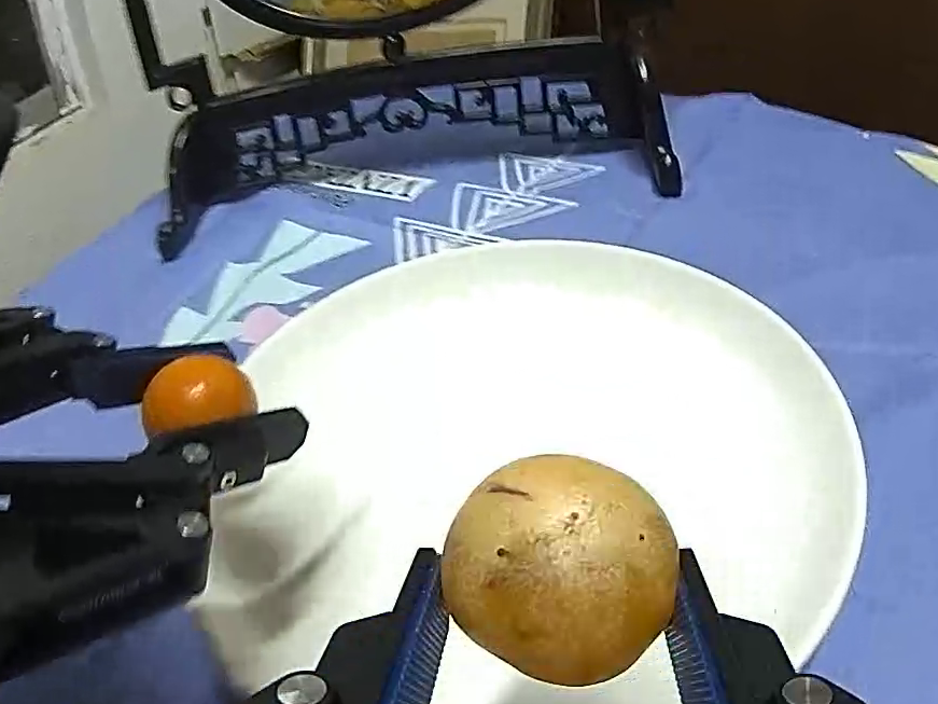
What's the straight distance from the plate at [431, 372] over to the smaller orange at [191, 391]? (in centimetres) Looks like 14.0 cm.
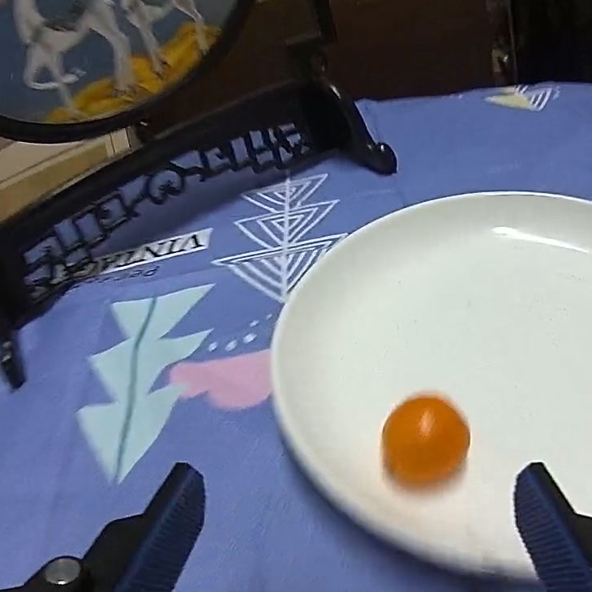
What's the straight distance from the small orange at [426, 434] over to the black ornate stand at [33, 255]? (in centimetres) Looks like 36.4 cm.
